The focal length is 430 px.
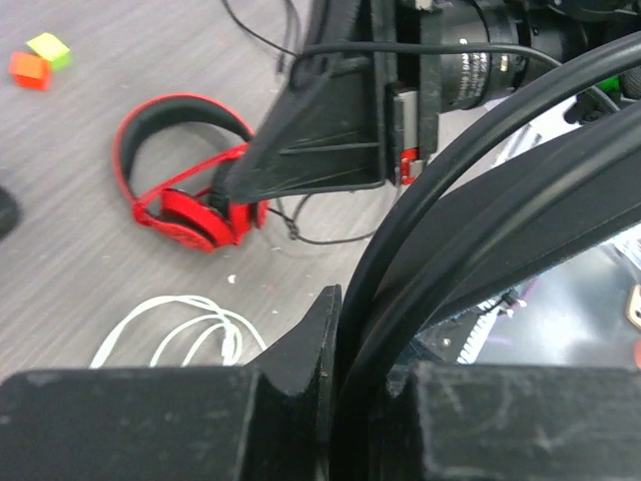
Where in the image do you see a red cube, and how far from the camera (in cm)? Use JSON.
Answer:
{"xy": [30, 68], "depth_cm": 47.7}

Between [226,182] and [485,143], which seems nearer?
[485,143]

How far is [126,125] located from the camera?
1.587ft

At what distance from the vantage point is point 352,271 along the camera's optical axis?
56.6cm

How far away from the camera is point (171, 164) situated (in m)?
0.525

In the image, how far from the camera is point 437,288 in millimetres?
72

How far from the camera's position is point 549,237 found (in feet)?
0.241

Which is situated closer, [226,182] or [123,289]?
[226,182]

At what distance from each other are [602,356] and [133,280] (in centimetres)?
71.8

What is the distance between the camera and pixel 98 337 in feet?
1.487

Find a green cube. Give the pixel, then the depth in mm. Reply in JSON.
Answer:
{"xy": [49, 46], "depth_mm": 488}

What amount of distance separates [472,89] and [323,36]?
0.256 feet

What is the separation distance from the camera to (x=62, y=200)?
47.6 centimetres

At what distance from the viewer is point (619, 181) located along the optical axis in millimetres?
71

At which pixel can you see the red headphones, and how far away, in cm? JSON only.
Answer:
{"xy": [190, 205], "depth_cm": 43.4}

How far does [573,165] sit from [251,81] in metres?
0.580

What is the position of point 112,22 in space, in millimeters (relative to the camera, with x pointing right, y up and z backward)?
(-251, 265, -547)

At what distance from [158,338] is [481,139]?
0.453 meters

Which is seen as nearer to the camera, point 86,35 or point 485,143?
point 485,143

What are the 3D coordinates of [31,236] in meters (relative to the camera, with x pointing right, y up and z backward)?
(-0.288, 0.003, -0.457)
